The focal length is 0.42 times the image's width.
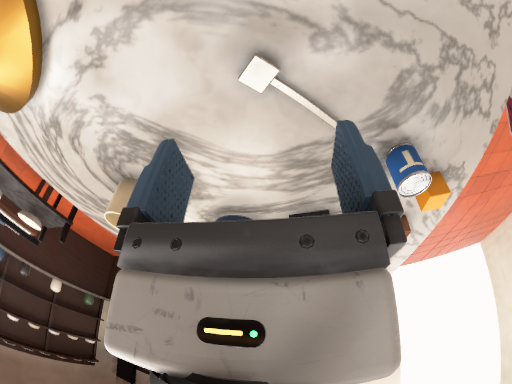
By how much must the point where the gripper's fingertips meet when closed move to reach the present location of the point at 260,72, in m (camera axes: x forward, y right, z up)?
(0.056, 0.004, 0.090)

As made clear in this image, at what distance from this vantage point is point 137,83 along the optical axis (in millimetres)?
200

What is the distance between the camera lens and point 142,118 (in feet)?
0.79

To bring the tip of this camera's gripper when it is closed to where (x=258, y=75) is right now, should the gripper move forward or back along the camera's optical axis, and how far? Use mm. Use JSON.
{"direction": "forward", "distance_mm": 58}

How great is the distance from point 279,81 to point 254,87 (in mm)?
27

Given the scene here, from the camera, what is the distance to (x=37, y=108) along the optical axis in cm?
19.8

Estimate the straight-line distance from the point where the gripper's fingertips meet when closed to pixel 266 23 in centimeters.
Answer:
13.2

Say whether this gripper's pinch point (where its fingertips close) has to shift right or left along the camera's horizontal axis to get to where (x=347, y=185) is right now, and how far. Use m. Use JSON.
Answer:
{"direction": "right", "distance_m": 0.046}

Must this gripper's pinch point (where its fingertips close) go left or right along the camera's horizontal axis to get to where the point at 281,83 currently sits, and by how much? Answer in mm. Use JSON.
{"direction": "right", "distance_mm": 26}

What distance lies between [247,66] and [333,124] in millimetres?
122

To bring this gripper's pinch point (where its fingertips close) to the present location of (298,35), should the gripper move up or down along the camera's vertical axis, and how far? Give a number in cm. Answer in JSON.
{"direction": "up", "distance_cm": 12.2}

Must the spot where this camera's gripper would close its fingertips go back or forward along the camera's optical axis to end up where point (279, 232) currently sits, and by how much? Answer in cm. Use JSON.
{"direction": "back", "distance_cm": 6.3}

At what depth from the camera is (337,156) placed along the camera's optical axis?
0.11m

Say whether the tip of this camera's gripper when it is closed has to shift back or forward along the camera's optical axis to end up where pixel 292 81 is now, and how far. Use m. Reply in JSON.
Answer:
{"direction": "forward", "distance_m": 0.074}

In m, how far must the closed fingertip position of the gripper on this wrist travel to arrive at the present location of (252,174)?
0.20

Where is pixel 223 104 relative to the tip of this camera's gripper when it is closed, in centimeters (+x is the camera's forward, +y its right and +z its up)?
(10.0, -3.7, 7.5)

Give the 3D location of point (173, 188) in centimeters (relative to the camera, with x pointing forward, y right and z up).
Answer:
(11.9, -4.8, 0.2)

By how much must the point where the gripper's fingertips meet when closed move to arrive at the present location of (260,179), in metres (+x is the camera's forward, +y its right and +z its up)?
(0.205, 0.007, -0.005)

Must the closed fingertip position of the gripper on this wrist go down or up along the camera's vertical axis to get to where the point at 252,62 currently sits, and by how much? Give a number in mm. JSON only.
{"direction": "up", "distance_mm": 97}
